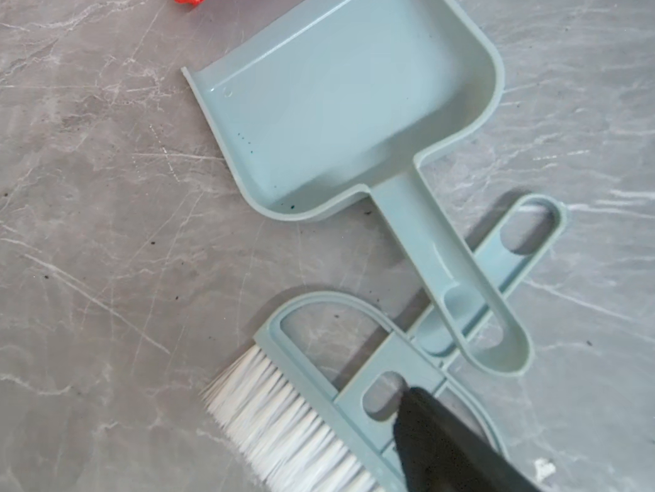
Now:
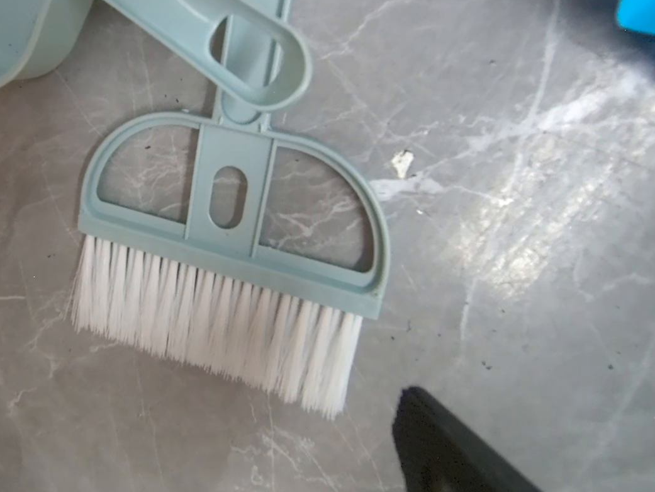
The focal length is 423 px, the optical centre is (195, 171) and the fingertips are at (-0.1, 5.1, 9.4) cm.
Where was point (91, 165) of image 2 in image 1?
[289, 302]
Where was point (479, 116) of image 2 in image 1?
[627, 477]
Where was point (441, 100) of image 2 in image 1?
[597, 443]
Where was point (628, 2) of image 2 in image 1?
out of view
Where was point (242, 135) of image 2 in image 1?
[423, 360]
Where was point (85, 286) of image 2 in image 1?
[230, 382]
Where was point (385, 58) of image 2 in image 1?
[562, 381]
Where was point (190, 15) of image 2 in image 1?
[440, 266]
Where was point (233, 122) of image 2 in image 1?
[421, 347]
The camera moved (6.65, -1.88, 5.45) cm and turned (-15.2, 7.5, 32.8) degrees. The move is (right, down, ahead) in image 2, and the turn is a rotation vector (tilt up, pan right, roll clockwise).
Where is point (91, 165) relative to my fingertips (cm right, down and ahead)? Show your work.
Match in image 1: (289, 302)
Lens distortion: small
Without the rotation = (289, 302) rotated by (15.2, -7.5, -32.8) degrees = (255, 138)
Disparity in x = 255 - 91 = 164 px
Pixels from centre = 255 - 195 = 60 px
Depth = (focal length * move right - pixels from centre * move ahead) / disparity = (423 * 6.65 - 60 * 5.45) / 164 = (2812.95 - 327) / 164 = 2485.95 / 164 = 15.2 cm
Right of the camera = (x - centre x) * depth / focal length = (91 - 195) * 15.2 / 423 = -3.7 cm
Down from the camera = (y - centre y) * depth / focal length = (165 - 171) * 15.2 / 423 = -0.2 cm
From the fingertips = (right, down, depth) - fingertips = (-3.7, -0.2, 15.2) - (-0.1, 5.1, 9.4) = (-3.6, -5.3, 5.8) cm
Between the fingers? no
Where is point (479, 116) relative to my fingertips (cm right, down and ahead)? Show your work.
Match in image 1: (627, 477)
Lens distortion: small, but non-square pixels can throw off triangulation
Estimated depth ~ 12.4 cm
Right of the camera = (x - centre x) * depth / focal length = (479 - 195) * 12.4 / 423 = 8.3 cm
Down from the camera = (y - centre y) * depth / focal length = (116 - 171) * 12.4 / 423 = -1.6 cm
From the fingertips = (right, down, depth) - fingertips = (8.3, -1.6, 12.4) - (-0.1, 5.1, 9.4) = (8.4, -6.7, 3.0) cm
Between the fingers? no
